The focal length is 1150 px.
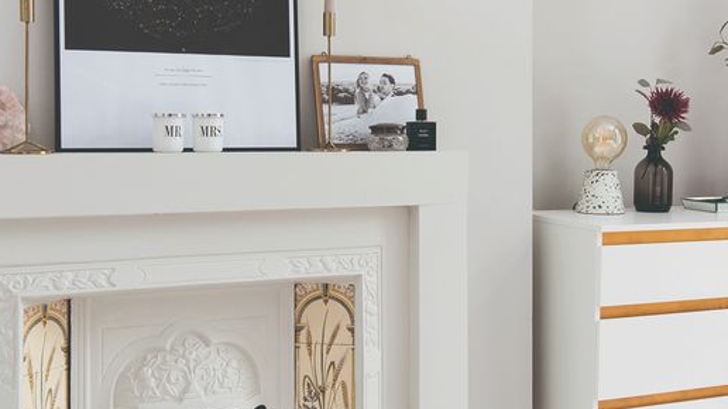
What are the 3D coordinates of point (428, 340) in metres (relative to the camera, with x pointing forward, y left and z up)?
(2.56, -0.15, -0.30)

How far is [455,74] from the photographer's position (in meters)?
2.80

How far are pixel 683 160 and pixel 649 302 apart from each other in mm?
872

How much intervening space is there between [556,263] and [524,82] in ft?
1.52

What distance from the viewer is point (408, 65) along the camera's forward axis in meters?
2.73

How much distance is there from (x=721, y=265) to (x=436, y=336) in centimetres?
76

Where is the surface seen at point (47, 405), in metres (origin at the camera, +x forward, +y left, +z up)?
(2.42, 0.64, -0.41)

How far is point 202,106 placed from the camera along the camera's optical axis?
99.6 inches

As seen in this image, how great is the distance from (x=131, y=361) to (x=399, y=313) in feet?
1.91

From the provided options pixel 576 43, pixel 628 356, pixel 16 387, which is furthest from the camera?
pixel 576 43

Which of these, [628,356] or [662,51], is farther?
[662,51]

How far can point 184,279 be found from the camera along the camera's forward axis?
2.39 m

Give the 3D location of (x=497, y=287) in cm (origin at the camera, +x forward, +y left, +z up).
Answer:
(284, -33, -21)

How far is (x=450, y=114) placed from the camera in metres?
2.80

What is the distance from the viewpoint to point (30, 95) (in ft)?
7.98

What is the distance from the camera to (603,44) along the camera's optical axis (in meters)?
3.31

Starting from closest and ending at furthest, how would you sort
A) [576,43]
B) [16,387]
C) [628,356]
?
[16,387] < [628,356] < [576,43]

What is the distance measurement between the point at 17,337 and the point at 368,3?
1084mm

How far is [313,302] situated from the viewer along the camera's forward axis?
104 inches

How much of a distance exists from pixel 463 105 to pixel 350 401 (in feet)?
2.53

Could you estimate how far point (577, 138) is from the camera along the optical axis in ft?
10.7
